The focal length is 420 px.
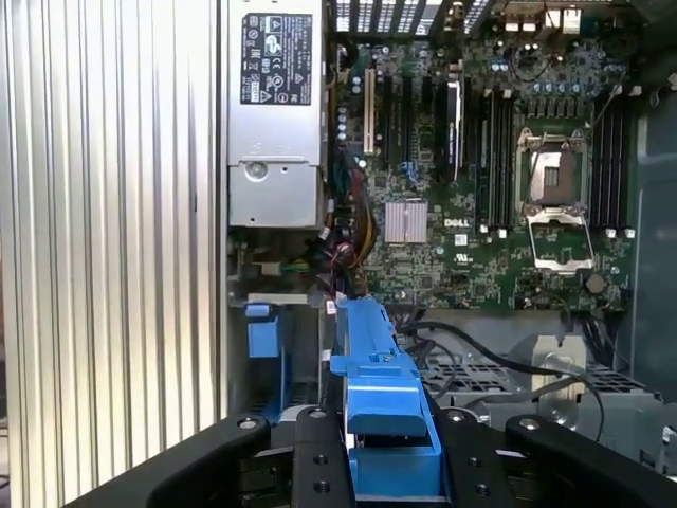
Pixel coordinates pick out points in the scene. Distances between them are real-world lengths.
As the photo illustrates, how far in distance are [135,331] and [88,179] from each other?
0.185m

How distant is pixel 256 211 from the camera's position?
30.5cm

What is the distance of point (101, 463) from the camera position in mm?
479

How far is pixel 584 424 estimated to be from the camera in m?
0.380

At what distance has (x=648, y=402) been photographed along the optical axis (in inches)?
14.86

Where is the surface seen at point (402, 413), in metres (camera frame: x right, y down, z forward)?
(0.015, 0.036, 0.097)

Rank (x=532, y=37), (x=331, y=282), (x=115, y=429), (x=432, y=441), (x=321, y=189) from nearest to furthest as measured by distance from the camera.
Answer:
(x=432, y=441) < (x=321, y=189) < (x=331, y=282) < (x=532, y=37) < (x=115, y=429)

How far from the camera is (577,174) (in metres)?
0.451

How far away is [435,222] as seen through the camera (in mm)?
456

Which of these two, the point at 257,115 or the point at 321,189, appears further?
the point at 321,189

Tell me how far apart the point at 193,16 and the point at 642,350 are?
60.9cm

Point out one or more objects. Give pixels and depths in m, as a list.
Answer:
- disk [380,402]: 0.101 m

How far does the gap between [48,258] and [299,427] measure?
1.698ft

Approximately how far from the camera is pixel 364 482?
0.095 meters

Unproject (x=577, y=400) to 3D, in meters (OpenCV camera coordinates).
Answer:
(0.218, 0.128, 0.379)

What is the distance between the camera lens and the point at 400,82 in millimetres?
448

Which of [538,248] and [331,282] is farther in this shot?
[538,248]

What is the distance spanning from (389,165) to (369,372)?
14.37 inches
